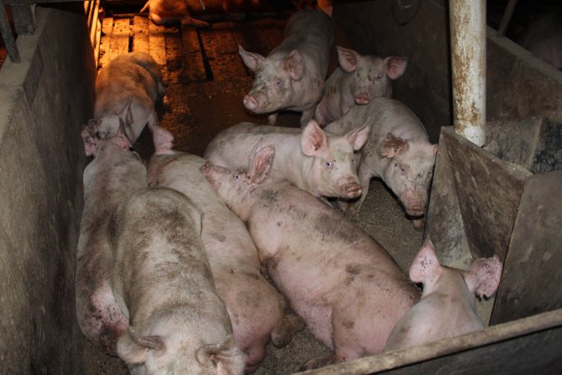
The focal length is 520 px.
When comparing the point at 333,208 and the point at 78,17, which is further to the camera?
the point at 78,17

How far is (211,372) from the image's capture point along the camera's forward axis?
6.94ft

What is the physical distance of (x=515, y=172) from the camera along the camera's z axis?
262cm

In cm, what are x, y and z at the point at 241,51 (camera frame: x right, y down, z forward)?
(-40, -135, 514)

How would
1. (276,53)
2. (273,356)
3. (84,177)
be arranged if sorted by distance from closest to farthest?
(273,356) → (84,177) → (276,53)

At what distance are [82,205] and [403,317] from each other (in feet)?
9.04

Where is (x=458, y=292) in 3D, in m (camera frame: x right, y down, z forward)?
(0.96, 0.56, 2.78)

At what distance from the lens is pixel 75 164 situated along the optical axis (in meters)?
4.27

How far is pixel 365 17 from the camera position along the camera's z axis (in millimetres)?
6699

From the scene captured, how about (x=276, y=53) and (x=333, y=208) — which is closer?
(x=333, y=208)

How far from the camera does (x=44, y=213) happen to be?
10.2 ft

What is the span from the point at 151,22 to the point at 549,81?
6.58 meters

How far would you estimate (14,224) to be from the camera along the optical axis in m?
2.52

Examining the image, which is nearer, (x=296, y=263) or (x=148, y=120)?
(x=296, y=263)

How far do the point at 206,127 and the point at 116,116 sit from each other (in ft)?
3.89

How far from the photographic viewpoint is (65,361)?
9.82 ft

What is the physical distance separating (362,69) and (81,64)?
9.58ft

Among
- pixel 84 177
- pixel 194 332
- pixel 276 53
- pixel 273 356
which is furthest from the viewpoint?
pixel 276 53

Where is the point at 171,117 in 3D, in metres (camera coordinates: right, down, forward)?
(-1.29, -0.82, 6.12)

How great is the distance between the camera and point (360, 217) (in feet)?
15.5

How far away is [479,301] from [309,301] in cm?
117

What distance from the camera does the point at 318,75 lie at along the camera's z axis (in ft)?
18.3

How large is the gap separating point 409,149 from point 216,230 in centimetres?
164
